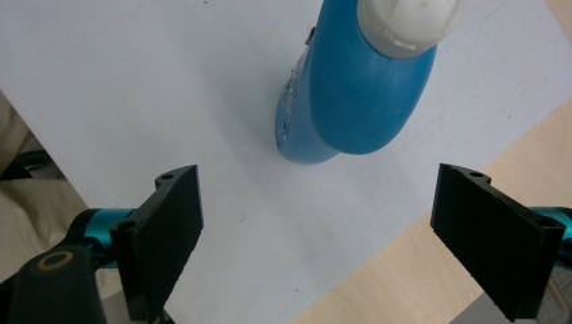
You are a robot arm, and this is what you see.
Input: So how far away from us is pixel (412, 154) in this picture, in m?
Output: 0.300
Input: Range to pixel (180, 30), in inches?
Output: 10.6
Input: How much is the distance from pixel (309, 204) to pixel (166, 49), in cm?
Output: 19.6
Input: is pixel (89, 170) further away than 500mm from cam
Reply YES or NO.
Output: NO.
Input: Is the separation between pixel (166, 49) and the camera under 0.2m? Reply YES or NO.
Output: NO.
